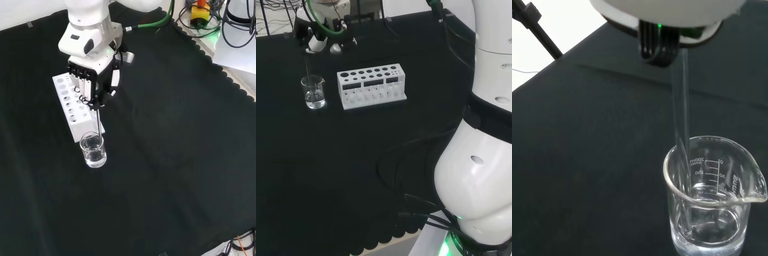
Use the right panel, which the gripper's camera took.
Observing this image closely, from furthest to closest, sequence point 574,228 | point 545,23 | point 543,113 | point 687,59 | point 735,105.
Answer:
point 545,23, point 687,59, point 543,113, point 735,105, point 574,228

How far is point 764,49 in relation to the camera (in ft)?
1.74

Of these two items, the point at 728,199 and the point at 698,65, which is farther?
the point at 698,65

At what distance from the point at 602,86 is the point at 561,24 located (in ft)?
6.52

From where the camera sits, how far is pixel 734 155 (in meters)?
0.26

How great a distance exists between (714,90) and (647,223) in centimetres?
22.9

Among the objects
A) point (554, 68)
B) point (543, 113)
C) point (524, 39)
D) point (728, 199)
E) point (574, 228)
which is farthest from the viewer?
point (524, 39)

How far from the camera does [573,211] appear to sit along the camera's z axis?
339 millimetres

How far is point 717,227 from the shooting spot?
0.26 meters

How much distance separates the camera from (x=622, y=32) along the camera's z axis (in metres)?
0.63

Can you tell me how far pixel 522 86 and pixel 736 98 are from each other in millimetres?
334

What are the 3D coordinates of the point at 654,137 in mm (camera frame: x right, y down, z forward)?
(18, 12, 408)

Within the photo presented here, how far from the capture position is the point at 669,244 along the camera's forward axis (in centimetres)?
30.1

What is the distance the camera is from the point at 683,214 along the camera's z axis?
24.6 cm

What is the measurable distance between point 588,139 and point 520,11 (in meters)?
0.28

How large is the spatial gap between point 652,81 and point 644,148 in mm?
142

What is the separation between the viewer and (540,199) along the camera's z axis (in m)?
0.35

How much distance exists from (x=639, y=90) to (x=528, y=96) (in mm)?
173

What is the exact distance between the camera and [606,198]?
1.136 feet

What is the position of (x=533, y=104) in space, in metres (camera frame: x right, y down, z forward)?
(-0.159, -0.035, 0.486)

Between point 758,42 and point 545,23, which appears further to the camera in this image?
point 545,23

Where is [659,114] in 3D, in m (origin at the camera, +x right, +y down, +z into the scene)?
(0.026, -0.018, 0.439)
